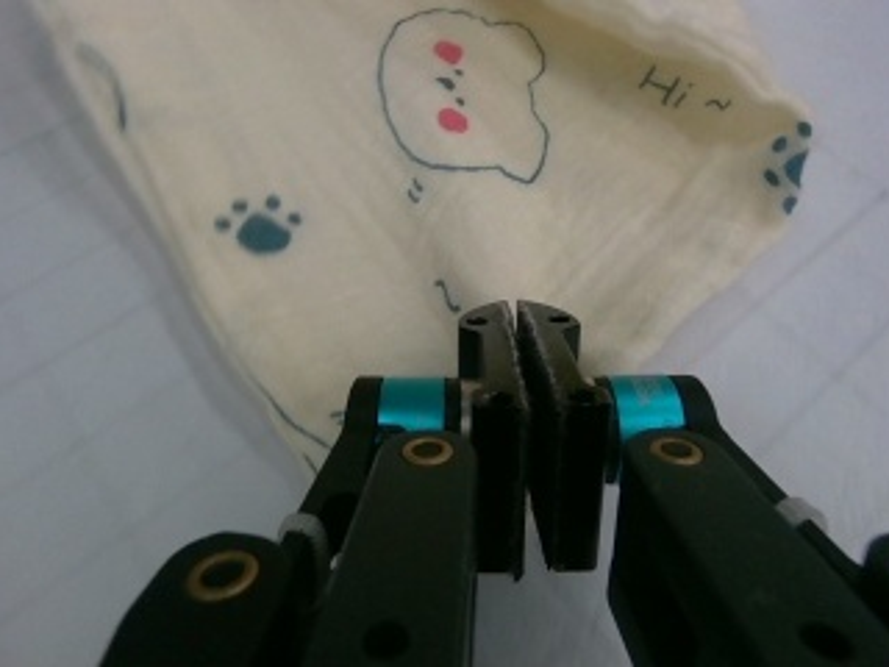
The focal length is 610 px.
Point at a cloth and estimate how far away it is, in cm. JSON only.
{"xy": [404, 159], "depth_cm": 12.4}
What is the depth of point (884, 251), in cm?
12.9
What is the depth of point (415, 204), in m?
0.117
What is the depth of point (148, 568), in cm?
9.9
